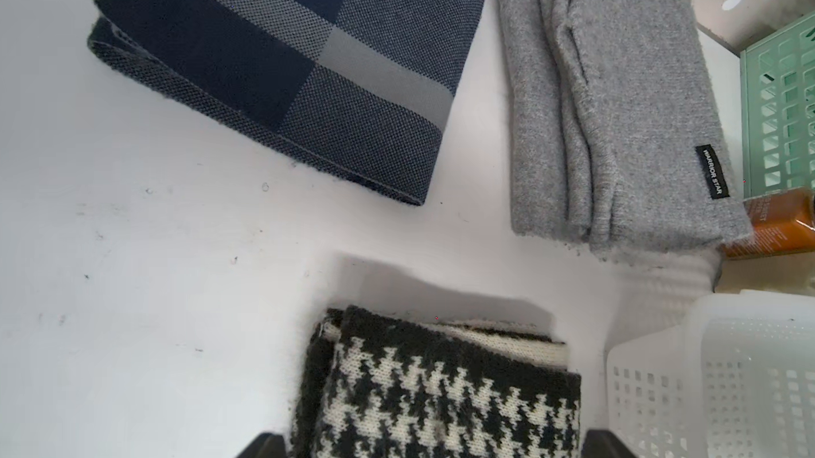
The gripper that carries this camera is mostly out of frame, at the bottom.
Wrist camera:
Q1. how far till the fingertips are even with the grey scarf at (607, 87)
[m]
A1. 0.270 metres or so.

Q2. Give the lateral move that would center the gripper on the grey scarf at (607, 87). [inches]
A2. Estimate: 5.5 inches to the right.

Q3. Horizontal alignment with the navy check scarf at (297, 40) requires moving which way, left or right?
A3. From what I can see, left.

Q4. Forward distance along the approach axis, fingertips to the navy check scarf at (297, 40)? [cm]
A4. Close to 22.5 centimetres.

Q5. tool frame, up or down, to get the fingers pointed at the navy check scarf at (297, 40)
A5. You'd move up.

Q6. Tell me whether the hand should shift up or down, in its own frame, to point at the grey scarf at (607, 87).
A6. It's up in the gripper's frame.

